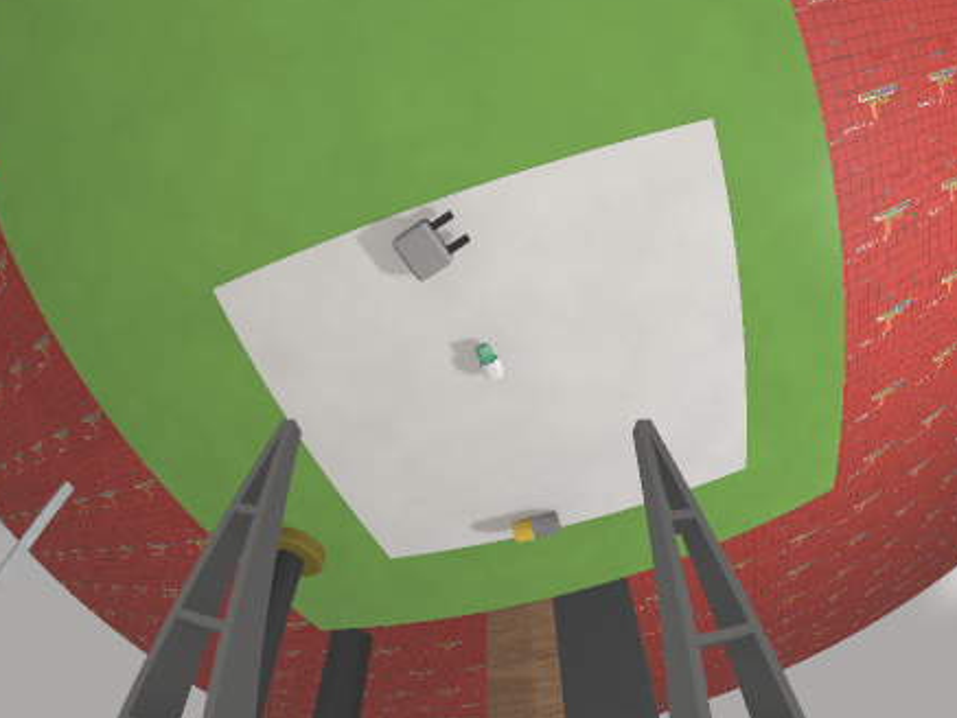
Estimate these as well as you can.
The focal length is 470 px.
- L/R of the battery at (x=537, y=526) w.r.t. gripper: Right
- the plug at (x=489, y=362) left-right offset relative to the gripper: 0.004 m right
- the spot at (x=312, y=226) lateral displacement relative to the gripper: 0.138 m left
